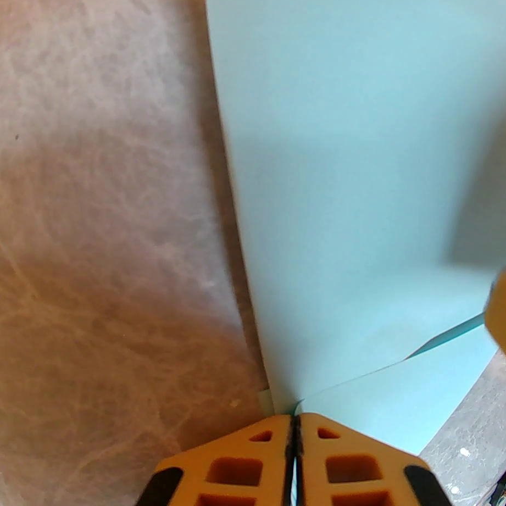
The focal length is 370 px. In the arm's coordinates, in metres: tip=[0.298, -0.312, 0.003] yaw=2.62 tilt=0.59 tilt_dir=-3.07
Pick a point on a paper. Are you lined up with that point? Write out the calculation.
Paper: at (379, 77)
Spot straight below the gripper: (262, 408)
Gap right in the picture ~ 0.026 m
Gap up in the picture ~ 0.085 m
Picture right, in the arm's axes = (cos(yaw), sin(yaw)) = (cos(2.62), sin(2.62)) = (-0.867, 0.498)
Picture up, in the arm's axes = (-sin(yaw), cos(yaw)) = (-0.498, -0.867)
Move = gap right * picture right + gap up * picture up = 0.026 * (-0.867, 0.498) + 0.085 * (-0.498, -0.867) = (-0.065, -0.061) m
Goal = tip + move = (0.298, -0.312) + (-0.065, -0.061) = (0.233, -0.373) m
Length of the move = sqrt((-0.065)**2 + (-0.061)**2) = 0.089 m
Lined up (within 0.02 m)? 0.089 >= 0.02, so no
